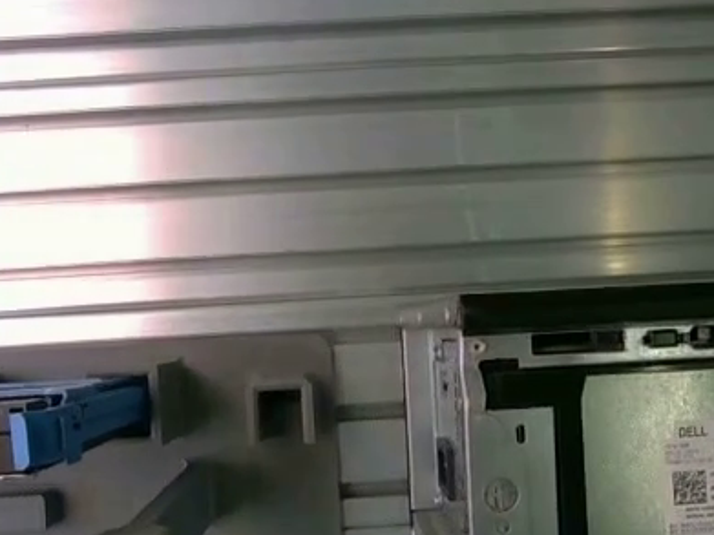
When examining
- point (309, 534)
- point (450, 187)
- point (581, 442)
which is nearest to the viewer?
point (581, 442)

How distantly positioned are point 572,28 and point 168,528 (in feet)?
1.036

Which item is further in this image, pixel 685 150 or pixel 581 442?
pixel 685 150

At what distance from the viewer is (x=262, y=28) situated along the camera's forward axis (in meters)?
0.382

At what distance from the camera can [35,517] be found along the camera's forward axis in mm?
340

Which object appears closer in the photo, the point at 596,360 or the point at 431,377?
the point at 596,360

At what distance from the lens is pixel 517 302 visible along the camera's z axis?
203mm

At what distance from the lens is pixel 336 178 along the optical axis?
377 mm

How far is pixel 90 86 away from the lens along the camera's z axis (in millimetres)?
376

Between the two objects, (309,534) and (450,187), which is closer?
(309,534)

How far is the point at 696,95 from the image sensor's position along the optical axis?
0.389m

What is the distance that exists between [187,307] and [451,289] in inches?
5.38

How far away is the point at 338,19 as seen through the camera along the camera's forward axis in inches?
15.10

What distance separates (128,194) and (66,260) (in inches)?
1.83

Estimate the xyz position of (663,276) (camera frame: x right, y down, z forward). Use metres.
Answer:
(0.160, 0.005, 0.380)

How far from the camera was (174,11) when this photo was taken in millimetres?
380

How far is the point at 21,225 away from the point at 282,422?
0.555 feet

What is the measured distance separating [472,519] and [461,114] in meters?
0.239

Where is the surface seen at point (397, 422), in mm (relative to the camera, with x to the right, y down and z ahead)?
(21, 80, 368)

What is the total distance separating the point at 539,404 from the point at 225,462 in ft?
0.664

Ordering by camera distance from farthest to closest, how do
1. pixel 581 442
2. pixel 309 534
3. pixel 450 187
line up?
pixel 450 187 > pixel 309 534 > pixel 581 442

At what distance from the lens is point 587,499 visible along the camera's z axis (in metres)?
0.211

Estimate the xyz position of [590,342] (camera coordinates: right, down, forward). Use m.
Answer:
(0.067, 0.022, 0.207)
